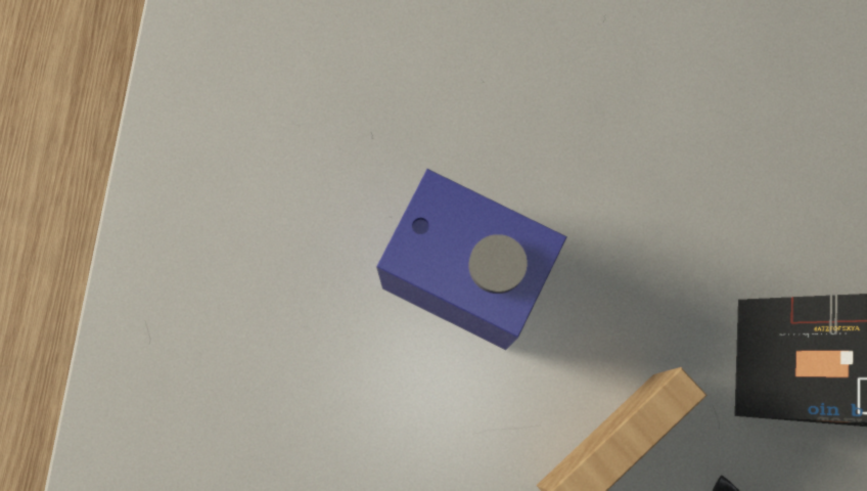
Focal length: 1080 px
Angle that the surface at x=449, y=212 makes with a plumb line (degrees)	90°
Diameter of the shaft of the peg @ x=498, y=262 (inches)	1 inch
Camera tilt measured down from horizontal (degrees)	80°
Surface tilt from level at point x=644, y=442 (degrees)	0°
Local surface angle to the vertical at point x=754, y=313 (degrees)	41°
